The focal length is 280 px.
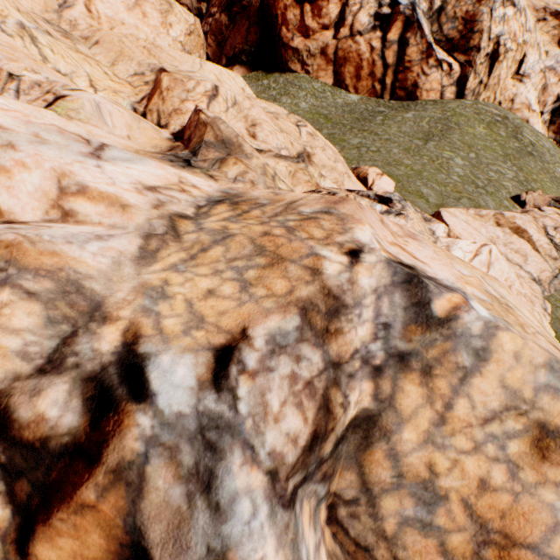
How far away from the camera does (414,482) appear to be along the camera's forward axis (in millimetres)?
3148

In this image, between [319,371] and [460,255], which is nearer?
[319,371]

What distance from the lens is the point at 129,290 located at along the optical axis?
3094 mm

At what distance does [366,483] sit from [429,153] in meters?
27.0

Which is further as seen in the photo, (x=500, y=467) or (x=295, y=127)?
(x=295, y=127)

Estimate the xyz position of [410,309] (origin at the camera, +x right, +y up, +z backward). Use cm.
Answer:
(157, -35, -337)

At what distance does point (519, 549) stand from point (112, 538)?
396 cm

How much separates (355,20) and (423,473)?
43060 millimetres

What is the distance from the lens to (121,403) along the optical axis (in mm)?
2309

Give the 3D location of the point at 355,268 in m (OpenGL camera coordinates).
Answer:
(0.88, 0.14, -3.27)

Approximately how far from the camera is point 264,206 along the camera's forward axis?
4355 mm

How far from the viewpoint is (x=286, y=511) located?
7.79ft

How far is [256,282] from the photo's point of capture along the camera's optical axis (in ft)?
10.2

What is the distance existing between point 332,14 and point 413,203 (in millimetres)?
29965

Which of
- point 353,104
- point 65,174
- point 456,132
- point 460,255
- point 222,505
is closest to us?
point 222,505

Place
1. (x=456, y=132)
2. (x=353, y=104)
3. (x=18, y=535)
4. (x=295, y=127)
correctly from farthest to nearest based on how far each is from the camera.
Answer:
(x=353, y=104) > (x=456, y=132) > (x=295, y=127) > (x=18, y=535)

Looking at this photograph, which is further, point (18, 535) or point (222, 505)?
point (18, 535)

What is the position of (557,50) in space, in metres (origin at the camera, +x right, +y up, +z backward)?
(40.31, 33.33, -40.62)

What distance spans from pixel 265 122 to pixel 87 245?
1497cm

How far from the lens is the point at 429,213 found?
1702 centimetres

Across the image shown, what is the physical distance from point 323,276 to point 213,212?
2114 millimetres

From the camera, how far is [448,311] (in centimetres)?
335

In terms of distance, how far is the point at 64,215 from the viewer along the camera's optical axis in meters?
3.54
